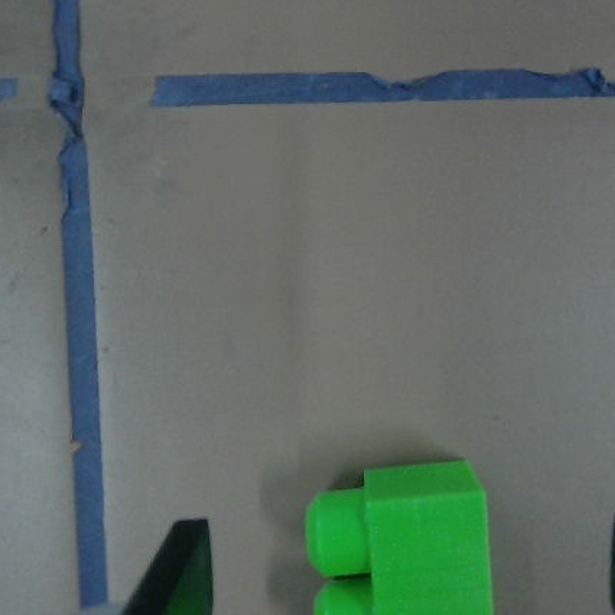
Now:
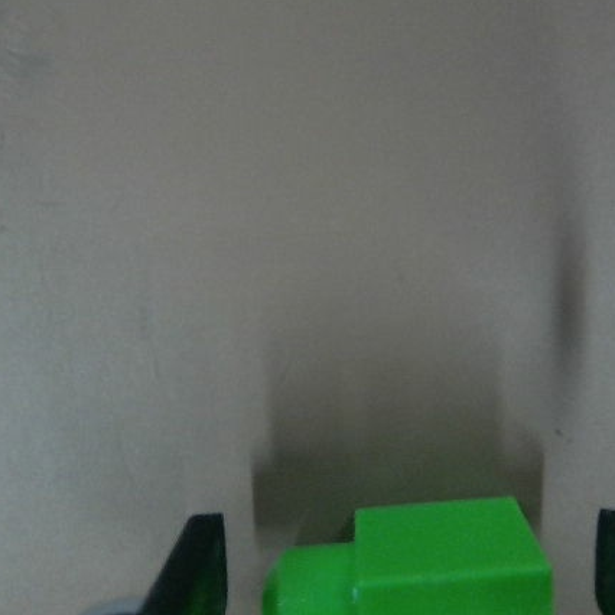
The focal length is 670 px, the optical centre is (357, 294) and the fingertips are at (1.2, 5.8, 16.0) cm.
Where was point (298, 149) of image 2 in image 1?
[329, 236]
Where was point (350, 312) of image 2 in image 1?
[361, 340]
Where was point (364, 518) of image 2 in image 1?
[370, 474]
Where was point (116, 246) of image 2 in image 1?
[214, 298]
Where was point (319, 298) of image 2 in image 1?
[342, 330]
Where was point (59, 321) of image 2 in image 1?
[176, 346]
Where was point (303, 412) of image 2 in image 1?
[330, 405]
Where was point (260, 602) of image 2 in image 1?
[305, 526]
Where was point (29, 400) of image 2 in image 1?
[153, 398]
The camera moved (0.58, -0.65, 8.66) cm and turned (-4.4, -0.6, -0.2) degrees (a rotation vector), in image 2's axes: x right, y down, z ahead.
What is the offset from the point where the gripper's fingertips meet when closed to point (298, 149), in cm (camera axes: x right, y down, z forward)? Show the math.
Same point in image 1: (329, 236)
Lens distortion: small
Without the rotation = (329, 236) rotated by (4.4, 0.6, 0.2) degrees = (336, 184)
Disparity in x = 336 - 298 = 38 px
Pixels from centre = 336 - 357 = -21 px
Depth = (focal length × move right - pixels from centre × move ahead) / disparity = (670 × 0.58 - (-21) × 8.66) / 38 = (388.6 - (-181.86)) / 38 = 570.46 / 38 = 15.0 cm
Right of the camera = (x - centre x) × depth / focal length = (298 - 357) × 15.0 / 670 = -1.3 cm
Down from the camera = (y - centre y) × depth / focal length = (149 - 294) × 15.0 / 670 = -3.2 cm
Offset = (right, down, depth) - fingertips = (-1.3, -3.2, 15.0) - (1.2, 5.8, 16.0) = (-2.5, -9.0, -1.0) cm
Would the fingertips close on that exact spot? no
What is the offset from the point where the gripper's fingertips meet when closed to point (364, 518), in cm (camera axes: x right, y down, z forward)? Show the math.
Same point in image 1: (370, 474)
Lens distortion: small
Without the rotation = (370, 474) rotated by (4.4, 0.6, 0.2) degrees = (376, 420)
Disparity in y = 420 - 518 = -98 px
Pixels from centre = 420 - 294 = 126 px
Depth = (focal length × move down - pixels from centre × move ahead) / disparity = (670 × (-0.65) - 126 × 8.66) / (-98) = (-435.5 - 1091.16) / (-98) = -1526.66 / (-98) = 15.6 cm
Right of the camera = (x - centre x) × depth / focal length = (364 - 357) × 15.6 / 670 = 0.2 cm
Down from the camera = (y - centre y) × depth / focal length = (518 - 294) × 15.6 / 670 = 5.2 cm
Offset = (right, down, depth) - fingertips = (0.2, 5.2, 15.6) - (1.2, 5.8, 16.0) = (-1.0, -0.6, -0.4) cm
Would the fingertips close on that exact spot? yes
